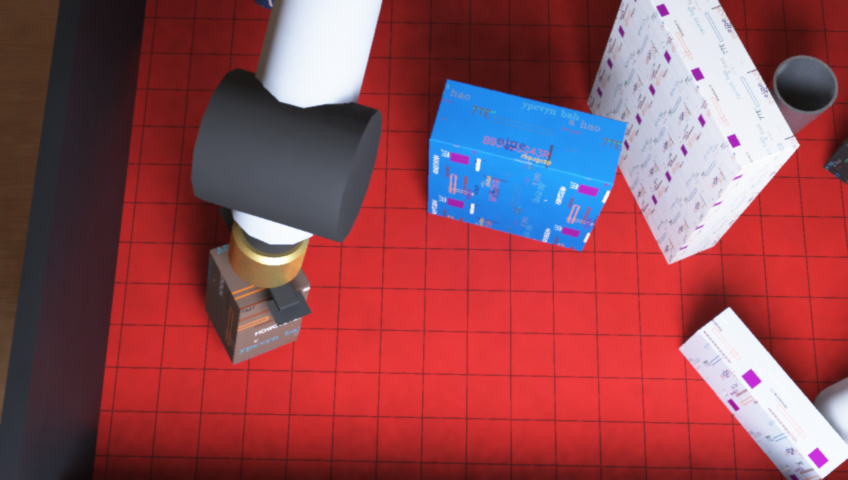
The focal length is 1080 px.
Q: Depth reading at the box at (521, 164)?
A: 0.983 m, roughly.
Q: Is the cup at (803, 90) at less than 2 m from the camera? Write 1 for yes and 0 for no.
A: 1
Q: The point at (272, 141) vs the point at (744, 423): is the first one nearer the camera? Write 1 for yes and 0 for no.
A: 1
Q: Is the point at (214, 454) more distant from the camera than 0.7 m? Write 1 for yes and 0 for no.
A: 1
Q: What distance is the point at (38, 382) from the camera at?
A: About 0.930 m.
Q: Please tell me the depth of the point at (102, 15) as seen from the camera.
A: Roughly 1.089 m.
